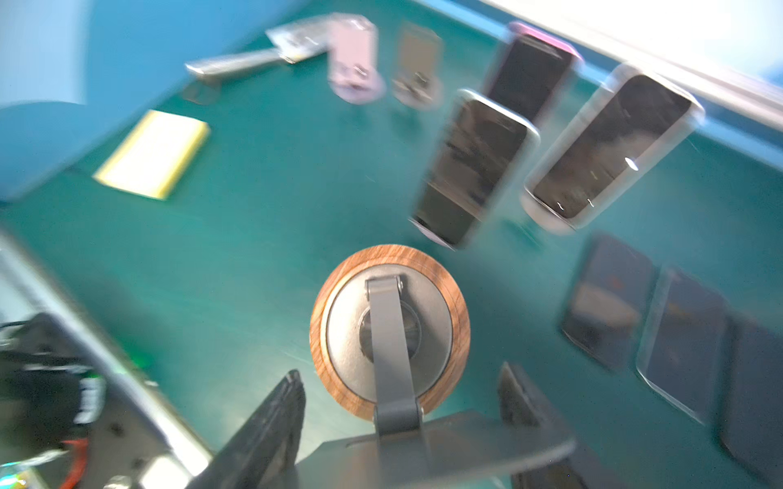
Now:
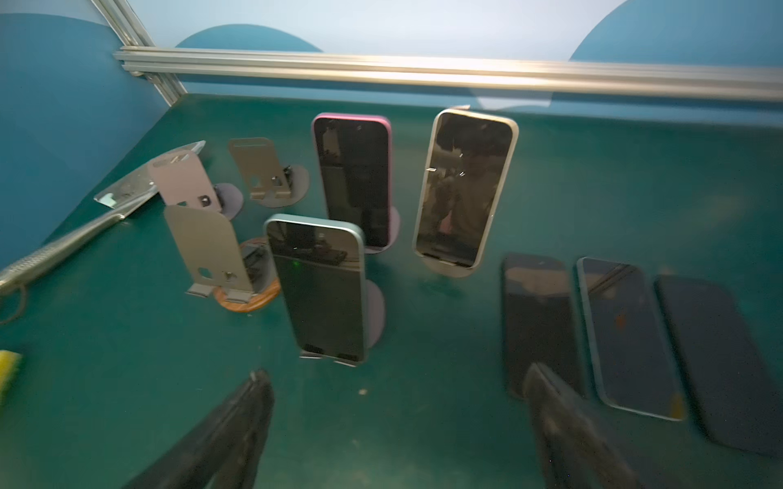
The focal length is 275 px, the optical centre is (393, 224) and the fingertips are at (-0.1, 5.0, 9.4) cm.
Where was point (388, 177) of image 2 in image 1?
[542, 106]
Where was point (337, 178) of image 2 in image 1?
[499, 93]
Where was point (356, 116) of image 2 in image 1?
[554, 43]
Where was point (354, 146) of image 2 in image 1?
[533, 68]
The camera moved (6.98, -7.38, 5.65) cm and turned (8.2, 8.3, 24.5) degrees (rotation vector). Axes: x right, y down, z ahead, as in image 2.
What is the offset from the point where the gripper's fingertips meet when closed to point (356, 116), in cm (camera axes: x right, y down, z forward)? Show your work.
In image 1: (554, 43)
Lens distortion: small, but non-square pixels can throw off triangulation
Estimated depth ≈ 23.9 cm
Right of the camera ≈ -3.2 cm
Down from the camera ≈ -8.7 cm
Offset = (right, down, depth) − fingertips = (-3.2, -8.7, 23.9) − (-0.1, 5.0, 9.4) = (-3.1, -13.7, 14.5) cm
Between the fingers? no
